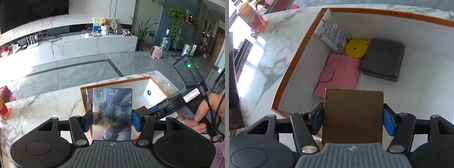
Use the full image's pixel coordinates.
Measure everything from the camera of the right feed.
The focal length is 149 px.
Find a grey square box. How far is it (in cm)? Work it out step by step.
Position in the image: (384, 60)
Edge pixels: (364, 54), (401, 63)
Apparent size = sqrt((401 - 364)^2 + (63 - 54)^2) = 38 px
True size: about 7.5 cm
Distance = focal length * true size / apparent size = 149 * 7.5 / 38 = 29.4 cm
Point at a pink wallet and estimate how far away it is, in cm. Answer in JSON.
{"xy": [338, 75], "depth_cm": 31.5}
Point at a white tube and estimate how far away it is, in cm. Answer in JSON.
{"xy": [332, 33], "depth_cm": 29.6}
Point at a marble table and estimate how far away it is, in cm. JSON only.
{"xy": [277, 61], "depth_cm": 42.3}
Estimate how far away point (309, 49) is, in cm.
27.4
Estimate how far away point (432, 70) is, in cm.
28.1
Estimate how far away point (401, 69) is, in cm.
30.1
